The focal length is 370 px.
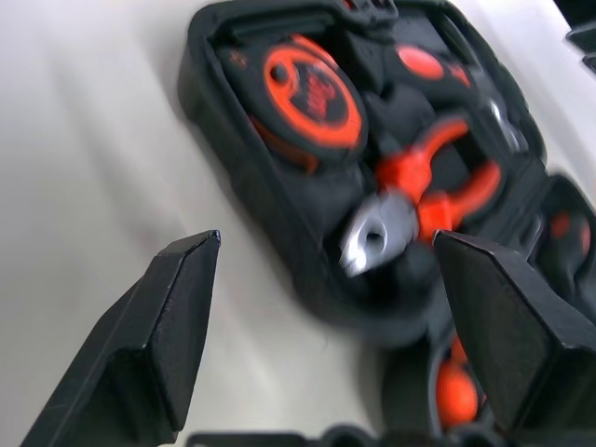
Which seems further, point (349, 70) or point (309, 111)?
point (349, 70)

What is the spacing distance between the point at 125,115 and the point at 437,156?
0.145m

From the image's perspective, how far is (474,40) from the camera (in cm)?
26.2

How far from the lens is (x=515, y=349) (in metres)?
0.067

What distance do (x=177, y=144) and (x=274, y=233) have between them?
0.051m

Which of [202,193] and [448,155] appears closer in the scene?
[202,193]

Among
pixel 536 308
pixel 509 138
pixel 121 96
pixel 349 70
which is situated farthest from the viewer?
pixel 509 138

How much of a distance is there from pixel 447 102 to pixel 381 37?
5.1 centimetres

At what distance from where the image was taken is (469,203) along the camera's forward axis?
0.176 metres

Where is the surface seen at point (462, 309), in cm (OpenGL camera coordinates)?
(4.0, -2.1, -8.8)

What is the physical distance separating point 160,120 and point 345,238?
0.084 m

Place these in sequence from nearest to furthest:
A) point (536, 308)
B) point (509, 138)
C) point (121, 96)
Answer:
point (536, 308) → point (121, 96) → point (509, 138)

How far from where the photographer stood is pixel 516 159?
212 mm

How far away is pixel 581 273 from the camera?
0.206m

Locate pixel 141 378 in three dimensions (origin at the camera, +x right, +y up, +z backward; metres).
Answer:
(-0.026, -0.026, -0.061)

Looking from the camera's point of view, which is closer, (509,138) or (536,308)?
(536,308)

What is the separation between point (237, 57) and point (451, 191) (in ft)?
0.383

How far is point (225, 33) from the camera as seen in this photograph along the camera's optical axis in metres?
0.139

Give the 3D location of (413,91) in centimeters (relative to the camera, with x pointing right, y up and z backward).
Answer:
(6.0, 6.9, -18.9)

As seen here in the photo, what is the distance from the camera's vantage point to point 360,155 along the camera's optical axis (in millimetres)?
156

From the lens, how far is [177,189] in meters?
0.134

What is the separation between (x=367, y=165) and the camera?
0.528 feet

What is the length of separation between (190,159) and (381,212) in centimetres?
7.7
